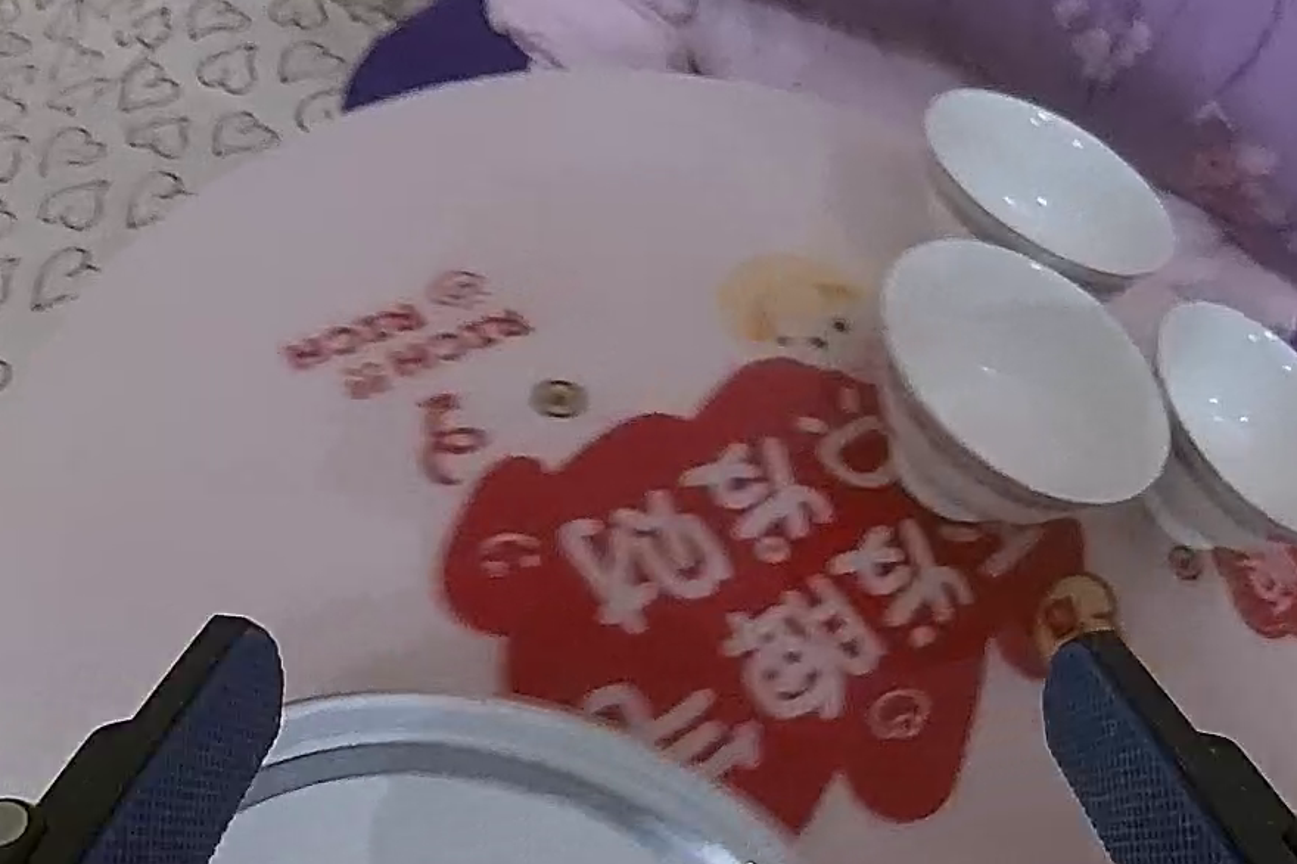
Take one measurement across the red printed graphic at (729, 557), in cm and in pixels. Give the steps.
Real size ~ 18.5 cm
Endpoints: (521, 457), (980, 679)
Size in the image = sqrt((980 - 521)**2 + (679 - 457)**2) = 510 px
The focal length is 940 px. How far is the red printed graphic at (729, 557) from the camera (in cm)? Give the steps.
Distance = focal length * real size / size in the image = 940 * 18.5 / 510 = 34.1 cm
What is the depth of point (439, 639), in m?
0.283
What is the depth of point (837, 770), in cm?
27.9
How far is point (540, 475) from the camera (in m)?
0.332
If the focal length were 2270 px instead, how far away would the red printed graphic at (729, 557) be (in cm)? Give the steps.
Distance = focal length * real size / size in the image = 2270 * 18.5 / 510 = 82.3 cm
